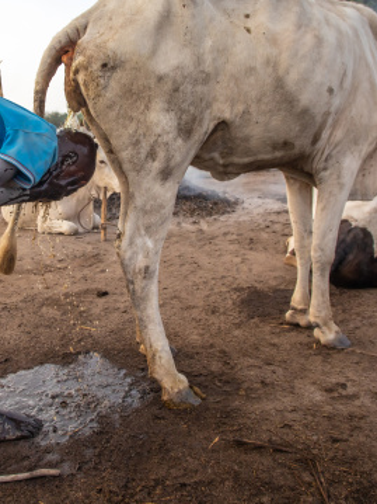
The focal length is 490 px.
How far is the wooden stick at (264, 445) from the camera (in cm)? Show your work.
Edge pixels: (224, 440), (294, 450)
Actual size ≈ 33.5 cm
Size in the image = sqrt((294 - 224)^2 + (450 - 440)^2) = 71 px
Distance = focal length * actual size / size in the image = 490 * 33.5 / 71 = 231.2 cm
